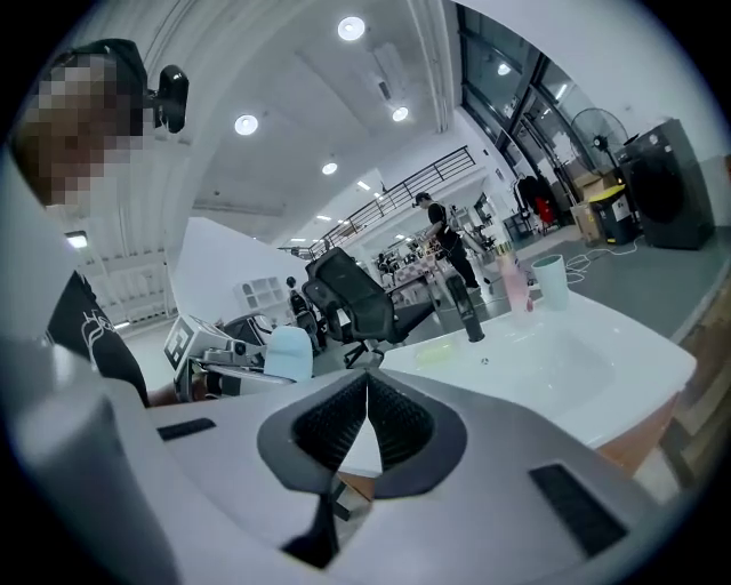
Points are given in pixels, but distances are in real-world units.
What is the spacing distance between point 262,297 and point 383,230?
469.2 centimetres

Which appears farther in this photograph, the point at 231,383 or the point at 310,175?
the point at 310,175

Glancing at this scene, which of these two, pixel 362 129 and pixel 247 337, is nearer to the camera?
pixel 247 337

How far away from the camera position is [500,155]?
10.906ft

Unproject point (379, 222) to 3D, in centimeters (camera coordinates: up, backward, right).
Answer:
(245.1, -619.5, 44.6)

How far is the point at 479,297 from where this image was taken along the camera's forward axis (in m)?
2.07

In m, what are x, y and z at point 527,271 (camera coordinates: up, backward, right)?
(0.226, -1.867, 2.185)

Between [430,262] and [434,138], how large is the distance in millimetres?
6117

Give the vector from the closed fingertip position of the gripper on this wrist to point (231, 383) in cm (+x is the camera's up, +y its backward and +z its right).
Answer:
(-4.1, -2.4, -12.7)

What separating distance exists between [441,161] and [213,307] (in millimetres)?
7640

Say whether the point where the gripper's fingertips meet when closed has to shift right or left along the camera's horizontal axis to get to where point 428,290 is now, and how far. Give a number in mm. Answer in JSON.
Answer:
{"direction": "right", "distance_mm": 407}

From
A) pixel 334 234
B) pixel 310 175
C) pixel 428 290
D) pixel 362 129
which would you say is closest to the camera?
pixel 428 290

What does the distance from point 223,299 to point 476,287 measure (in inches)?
172.11

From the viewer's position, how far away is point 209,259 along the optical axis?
8.829 ft

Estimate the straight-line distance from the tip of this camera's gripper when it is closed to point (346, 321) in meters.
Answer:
1.59

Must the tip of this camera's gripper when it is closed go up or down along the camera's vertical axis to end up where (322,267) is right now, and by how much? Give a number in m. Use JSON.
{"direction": "up", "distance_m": 0.179}

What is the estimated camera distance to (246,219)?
5995mm

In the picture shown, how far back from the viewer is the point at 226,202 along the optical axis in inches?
193.97

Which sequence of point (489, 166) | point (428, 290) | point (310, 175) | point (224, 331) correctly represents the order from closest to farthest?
point (428, 290) → point (224, 331) → point (489, 166) → point (310, 175)

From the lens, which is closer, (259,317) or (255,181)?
(259,317)

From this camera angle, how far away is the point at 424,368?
0.43 metres

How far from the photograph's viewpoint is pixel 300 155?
4.79 meters

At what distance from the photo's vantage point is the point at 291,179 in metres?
5.53

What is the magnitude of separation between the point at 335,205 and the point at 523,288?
769.4cm

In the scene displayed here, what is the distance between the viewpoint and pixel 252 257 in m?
3.67

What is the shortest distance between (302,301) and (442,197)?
17.922 ft

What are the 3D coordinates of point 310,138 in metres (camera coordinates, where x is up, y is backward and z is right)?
(4.711, -4.298, -1.822)
